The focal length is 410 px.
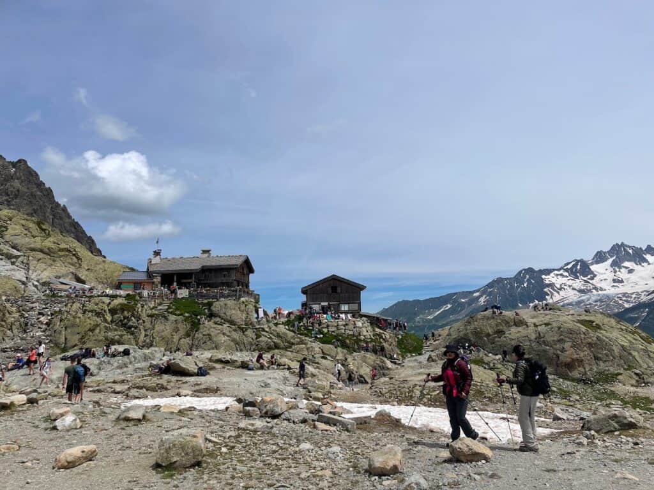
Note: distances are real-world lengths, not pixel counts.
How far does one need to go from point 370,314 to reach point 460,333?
63.6 feet

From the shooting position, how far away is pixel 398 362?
57.5m

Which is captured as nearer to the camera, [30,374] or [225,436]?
[225,436]

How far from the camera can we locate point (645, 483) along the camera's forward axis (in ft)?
28.4

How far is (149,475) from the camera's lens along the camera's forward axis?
991 cm

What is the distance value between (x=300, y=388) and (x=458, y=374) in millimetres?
21170

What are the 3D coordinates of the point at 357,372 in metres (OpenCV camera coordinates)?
(3.22, 13.60, 43.53)

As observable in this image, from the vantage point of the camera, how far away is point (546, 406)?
28.5 m

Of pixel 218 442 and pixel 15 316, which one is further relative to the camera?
pixel 15 316

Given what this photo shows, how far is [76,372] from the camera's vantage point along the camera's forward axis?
67.2ft

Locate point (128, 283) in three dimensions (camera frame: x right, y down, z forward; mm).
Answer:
(-37398, 7263, 77062)

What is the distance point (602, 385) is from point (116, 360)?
50890mm

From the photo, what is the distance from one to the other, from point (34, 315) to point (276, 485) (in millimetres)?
54479

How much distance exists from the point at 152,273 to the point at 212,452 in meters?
71.2

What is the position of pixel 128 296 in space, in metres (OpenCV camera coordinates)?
(-28.06, 7.36, 58.00)

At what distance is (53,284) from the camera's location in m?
65.9

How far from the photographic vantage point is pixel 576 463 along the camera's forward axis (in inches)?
410

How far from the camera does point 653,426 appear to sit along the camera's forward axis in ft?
58.2

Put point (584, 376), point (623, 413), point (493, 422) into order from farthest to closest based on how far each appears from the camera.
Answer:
point (584, 376), point (493, 422), point (623, 413)

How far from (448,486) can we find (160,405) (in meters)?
14.5

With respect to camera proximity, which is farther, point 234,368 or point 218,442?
point 234,368

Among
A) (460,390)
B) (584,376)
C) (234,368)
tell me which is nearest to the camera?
(460,390)

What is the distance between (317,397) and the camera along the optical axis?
86.4 feet
